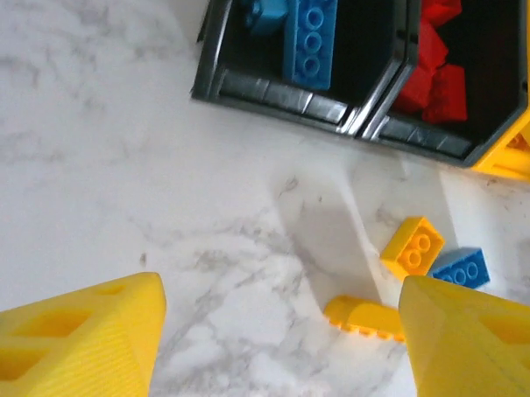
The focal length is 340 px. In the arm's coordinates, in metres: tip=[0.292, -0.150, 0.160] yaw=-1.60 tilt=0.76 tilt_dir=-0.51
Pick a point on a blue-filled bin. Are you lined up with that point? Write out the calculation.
Blue-filled bin: at (298, 100)
Where the gripper would land if lowered vertically: (194, 256)
Gap right in the picture ~ 0.056 m
Gap up in the picture ~ 0.105 m
Picture right, in the arm's axes = (cos(yaw), sin(yaw)) = (cos(-1.60), sin(-1.60)) = (-0.029, -1.000)
Picture up, in the arm's axes = (-sin(yaw), cos(yaw)) = (1.000, -0.029)
Move = gap right * picture right + gap up * picture up = 0.056 * (-0.029, -1.000) + 0.105 * (1.000, -0.029) = (0.103, -0.059) m
New position = tip + move = (0.292, -0.150) + (0.103, -0.059) = (0.395, -0.209) m
Distance to move = sqrt(0.103**2 + (-0.059)**2) = 0.119 m
Lined up (within 0.02 m)? 0.119 >= 0.02, so no
